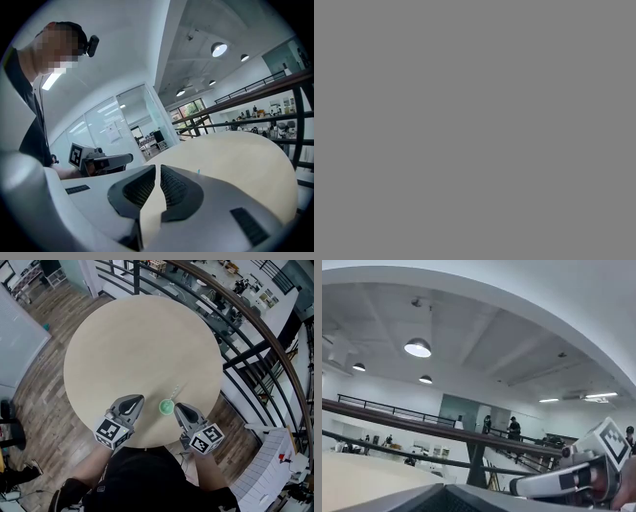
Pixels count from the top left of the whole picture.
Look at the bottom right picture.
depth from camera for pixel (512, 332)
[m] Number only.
3.846

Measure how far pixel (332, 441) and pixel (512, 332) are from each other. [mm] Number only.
8060

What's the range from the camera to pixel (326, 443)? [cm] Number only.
363.7

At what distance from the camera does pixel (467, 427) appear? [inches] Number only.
251.4

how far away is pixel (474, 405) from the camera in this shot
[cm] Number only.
655.1

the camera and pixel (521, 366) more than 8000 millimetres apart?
Nope

